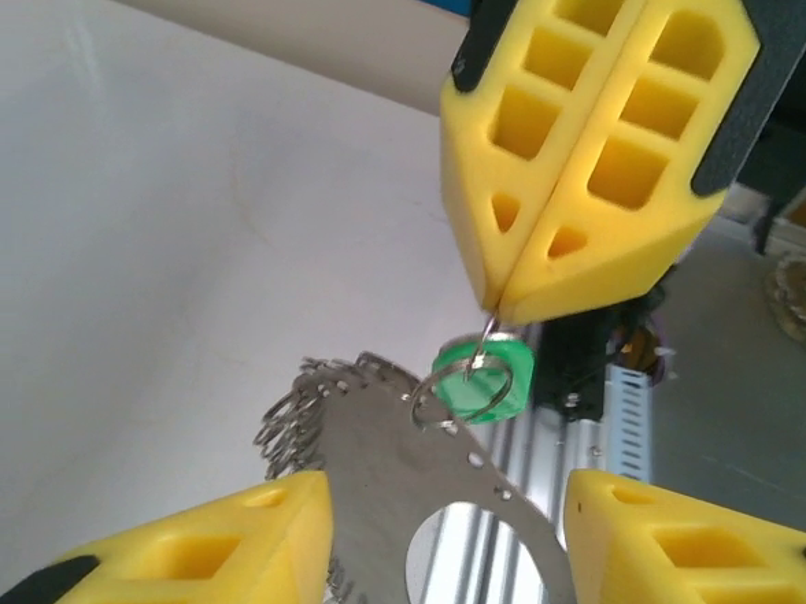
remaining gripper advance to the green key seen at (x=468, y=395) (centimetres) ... 2.8
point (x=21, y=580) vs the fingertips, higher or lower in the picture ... lower
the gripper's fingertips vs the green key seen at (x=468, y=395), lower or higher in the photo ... lower
